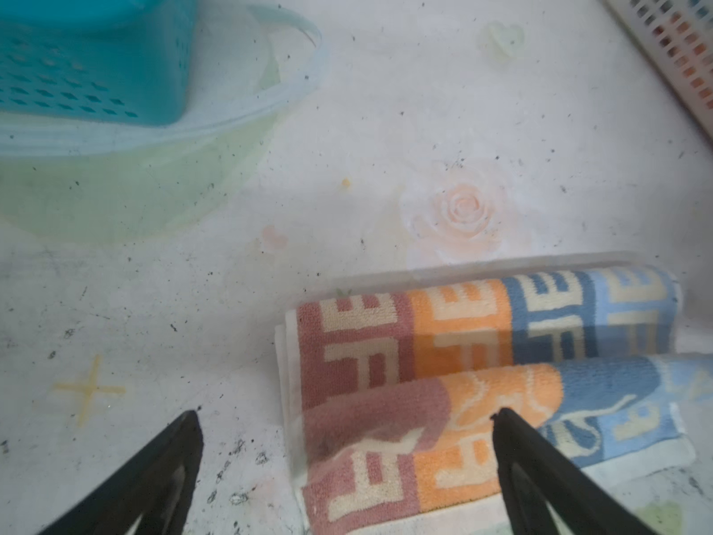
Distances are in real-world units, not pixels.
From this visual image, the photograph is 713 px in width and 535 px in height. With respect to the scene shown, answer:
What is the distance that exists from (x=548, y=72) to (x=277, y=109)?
0.758ft

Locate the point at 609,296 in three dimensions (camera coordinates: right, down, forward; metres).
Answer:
(0.166, 0.018, 0.202)

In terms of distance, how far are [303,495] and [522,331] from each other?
0.15m

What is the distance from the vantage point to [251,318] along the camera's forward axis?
6.90 inches

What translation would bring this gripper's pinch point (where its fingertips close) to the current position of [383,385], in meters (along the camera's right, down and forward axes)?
(0.018, 0.015, 0.078)

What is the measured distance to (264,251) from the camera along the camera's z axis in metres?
0.18

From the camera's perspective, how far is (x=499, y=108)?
0.24 metres

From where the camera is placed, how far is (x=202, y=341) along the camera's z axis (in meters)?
0.17

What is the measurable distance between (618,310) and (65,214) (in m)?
0.34

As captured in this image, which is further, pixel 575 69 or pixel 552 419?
pixel 575 69

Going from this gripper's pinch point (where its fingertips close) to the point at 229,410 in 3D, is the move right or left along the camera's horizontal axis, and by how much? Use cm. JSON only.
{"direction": "left", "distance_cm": 6.7}

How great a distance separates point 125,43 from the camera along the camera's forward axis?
10.8 cm

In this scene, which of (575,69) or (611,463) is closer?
(611,463)

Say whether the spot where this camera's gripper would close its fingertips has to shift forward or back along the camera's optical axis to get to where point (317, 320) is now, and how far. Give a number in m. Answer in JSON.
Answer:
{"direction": "forward", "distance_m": 0.067}

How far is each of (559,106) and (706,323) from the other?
0.20 m

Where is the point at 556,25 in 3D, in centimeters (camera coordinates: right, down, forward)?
(18.0, -20.3, 26.8)

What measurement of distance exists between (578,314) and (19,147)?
351 millimetres

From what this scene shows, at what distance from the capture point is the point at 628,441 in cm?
21.0

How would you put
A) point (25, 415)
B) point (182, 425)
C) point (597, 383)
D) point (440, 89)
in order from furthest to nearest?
point (440, 89), point (597, 383), point (25, 415), point (182, 425)

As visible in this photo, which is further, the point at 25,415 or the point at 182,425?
the point at 25,415

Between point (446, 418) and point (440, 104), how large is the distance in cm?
20.3

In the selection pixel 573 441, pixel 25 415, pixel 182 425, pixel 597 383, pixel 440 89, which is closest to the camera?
pixel 182 425

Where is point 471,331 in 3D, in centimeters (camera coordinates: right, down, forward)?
(6.9, 3.6, 18.3)

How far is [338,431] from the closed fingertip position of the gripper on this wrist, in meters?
0.07

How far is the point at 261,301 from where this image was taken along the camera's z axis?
17.8cm

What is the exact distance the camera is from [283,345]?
0.559ft

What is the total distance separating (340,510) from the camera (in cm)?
16.5
